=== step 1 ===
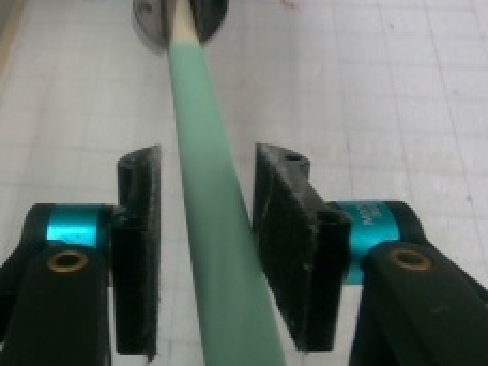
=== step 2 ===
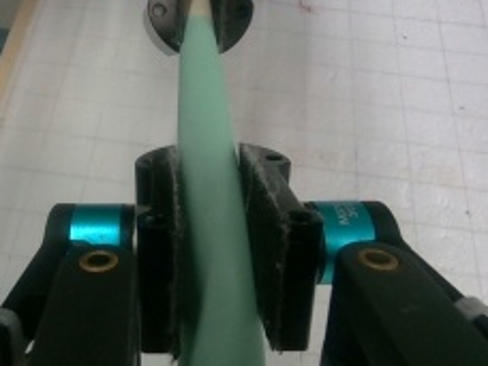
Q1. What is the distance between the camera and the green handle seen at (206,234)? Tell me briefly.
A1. The depth is 8.5 cm.

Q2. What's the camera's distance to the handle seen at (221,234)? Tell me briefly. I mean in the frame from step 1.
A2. It's about 8.6 cm away.

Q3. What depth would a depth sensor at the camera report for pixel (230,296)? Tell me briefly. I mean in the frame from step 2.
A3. About 8.1 cm from the camera.

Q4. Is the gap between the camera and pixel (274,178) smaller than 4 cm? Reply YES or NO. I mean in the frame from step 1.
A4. NO

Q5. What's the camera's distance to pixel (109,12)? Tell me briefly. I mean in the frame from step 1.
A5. Looks like 24.4 cm.

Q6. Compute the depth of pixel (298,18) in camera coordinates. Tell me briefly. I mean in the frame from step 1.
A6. Looks like 25.1 cm.

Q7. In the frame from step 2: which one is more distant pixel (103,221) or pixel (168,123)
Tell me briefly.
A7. Pixel (168,123).

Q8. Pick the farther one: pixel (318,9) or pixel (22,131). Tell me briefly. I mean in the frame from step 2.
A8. Pixel (318,9), by depth.

